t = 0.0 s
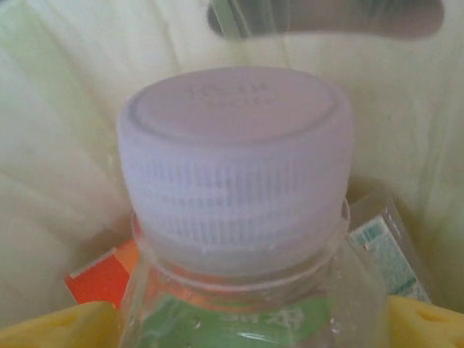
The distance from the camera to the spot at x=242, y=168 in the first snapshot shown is 6.6 centimetres.
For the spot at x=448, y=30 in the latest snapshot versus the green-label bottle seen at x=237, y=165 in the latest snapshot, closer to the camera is the green-label bottle seen at x=237, y=165 in the latest snapshot.
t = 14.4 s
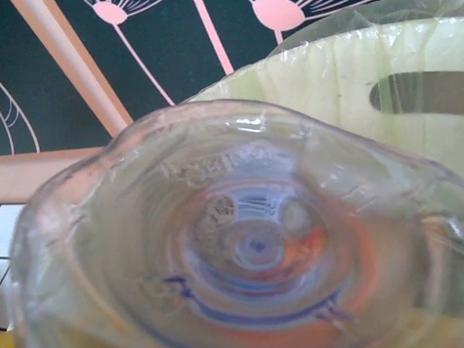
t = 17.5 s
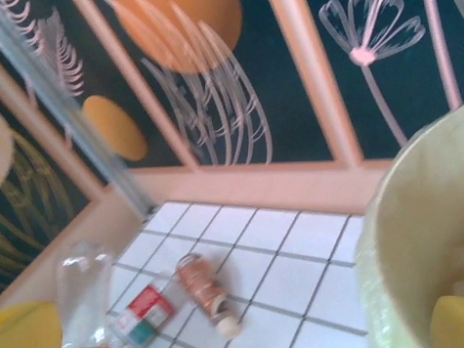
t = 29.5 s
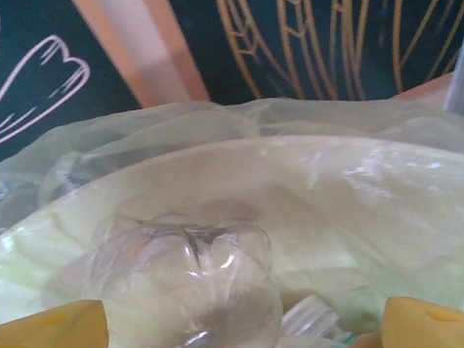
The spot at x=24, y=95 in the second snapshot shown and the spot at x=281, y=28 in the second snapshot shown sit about 31.0 centimetres from each other.
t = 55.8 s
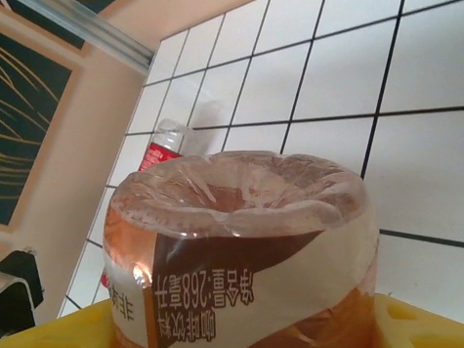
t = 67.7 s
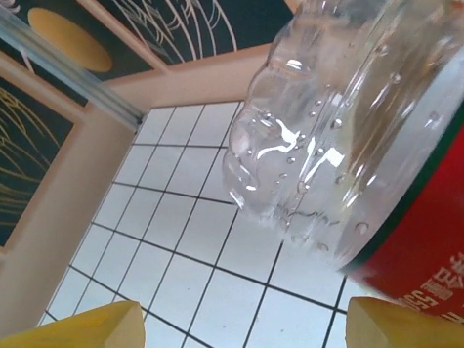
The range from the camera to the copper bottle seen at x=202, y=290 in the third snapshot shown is 61.2 centimetres.
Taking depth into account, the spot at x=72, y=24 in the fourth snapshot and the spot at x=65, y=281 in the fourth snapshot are 13.5 centimetres apart.
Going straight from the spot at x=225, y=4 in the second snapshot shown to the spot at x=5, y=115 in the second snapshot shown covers 33.0 centimetres.
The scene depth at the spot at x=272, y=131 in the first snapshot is 7.0 centimetres.
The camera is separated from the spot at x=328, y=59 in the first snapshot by 17.0 centimetres.
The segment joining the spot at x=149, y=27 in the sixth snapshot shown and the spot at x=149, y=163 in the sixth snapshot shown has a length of 29.0 centimetres.
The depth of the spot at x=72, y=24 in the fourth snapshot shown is 19.8 centimetres.
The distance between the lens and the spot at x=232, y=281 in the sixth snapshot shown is 53.5 centimetres.
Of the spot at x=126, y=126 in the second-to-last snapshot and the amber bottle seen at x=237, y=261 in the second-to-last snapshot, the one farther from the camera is the spot at x=126, y=126 in the second-to-last snapshot.
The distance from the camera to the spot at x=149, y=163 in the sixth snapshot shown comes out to 81.9 centimetres.
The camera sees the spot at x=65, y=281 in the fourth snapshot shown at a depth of 12.7 centimetres.
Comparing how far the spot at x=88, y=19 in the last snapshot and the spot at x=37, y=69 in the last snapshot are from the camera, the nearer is the spot at x=88, y=19 in the last snapshot.
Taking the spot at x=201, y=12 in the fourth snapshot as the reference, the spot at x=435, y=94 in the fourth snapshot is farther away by 13.7 centimetres.
